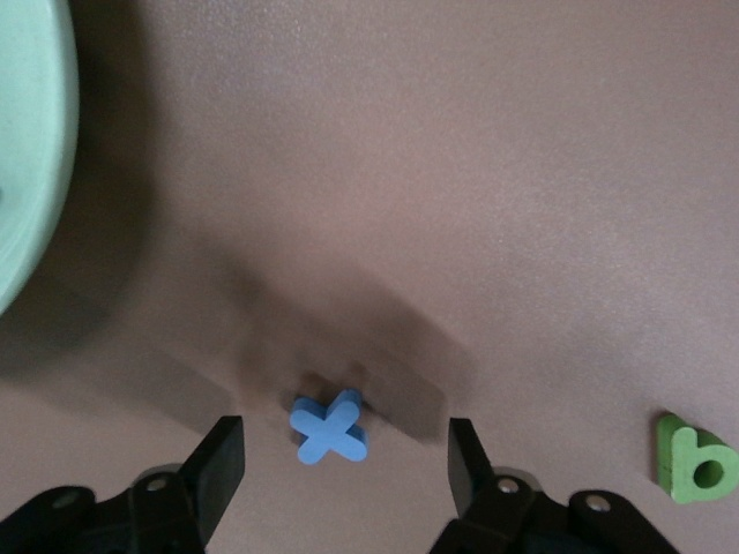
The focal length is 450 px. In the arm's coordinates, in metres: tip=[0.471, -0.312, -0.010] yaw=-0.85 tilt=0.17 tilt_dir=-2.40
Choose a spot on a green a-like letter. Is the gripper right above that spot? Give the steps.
Green a-like letter: pixel (695, 461)
Spot straight below the gripper: (345, 451)
Gap right in the image ≈ 0.123 m
Gap up in the image ≈ 0.000 m
Image right, in the arm's axes = (cos(yaw), sin(yaw)) = (cos(-0.85), sin(-0.85)) = (0.660, -0.751)
Image up, in the arm's axes = (-sin(yaw), cos(yaw)) = (0.751, 0.660)
Move = gap right * image right + gap up * image up = 0.123 * (0.660, -0.751) + 0.000 * (0.751, 0.660) = (0.081, -0.092) m
Goal = tip + move = (0.471, -0.312) + (0.081, -0.092) = (0.552, -0.404) m
Distance to move = sqrt(0.081^2 + (-0.092)^2) = 0.123 m
Lined up (within 0.02 m)? 0.123 >= 0.02, so no
